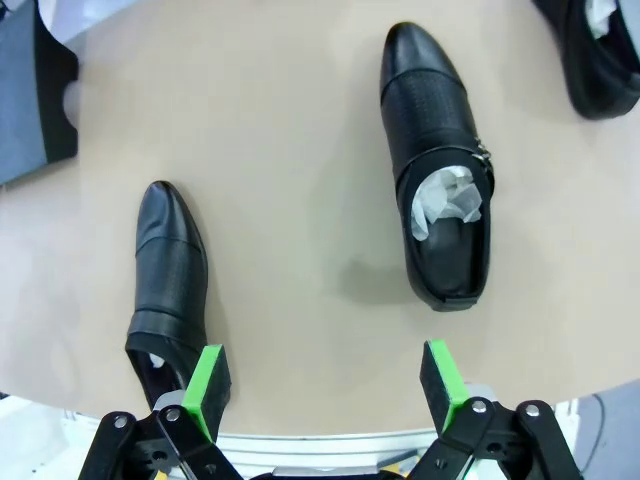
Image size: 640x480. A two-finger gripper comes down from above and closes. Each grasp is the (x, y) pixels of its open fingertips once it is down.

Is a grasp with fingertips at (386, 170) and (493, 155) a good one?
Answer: Yes

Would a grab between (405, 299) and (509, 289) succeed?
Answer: No

